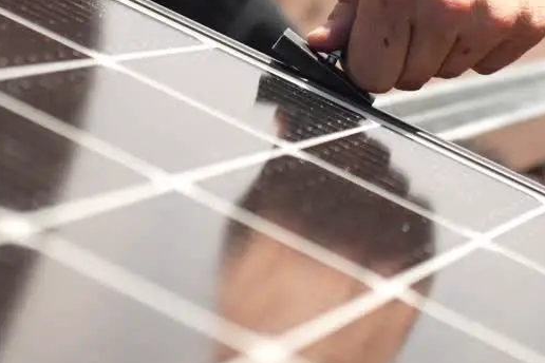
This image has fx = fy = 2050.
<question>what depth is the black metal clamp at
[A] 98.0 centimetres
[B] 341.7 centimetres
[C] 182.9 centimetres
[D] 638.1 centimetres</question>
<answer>A</answer>
